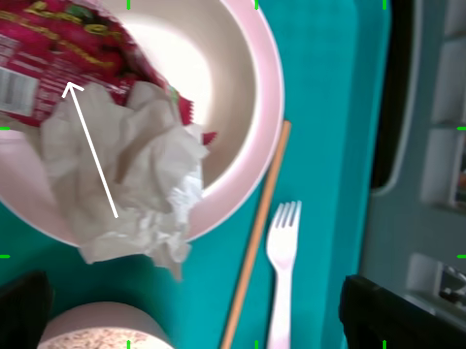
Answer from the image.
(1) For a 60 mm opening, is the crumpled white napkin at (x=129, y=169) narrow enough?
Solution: No.
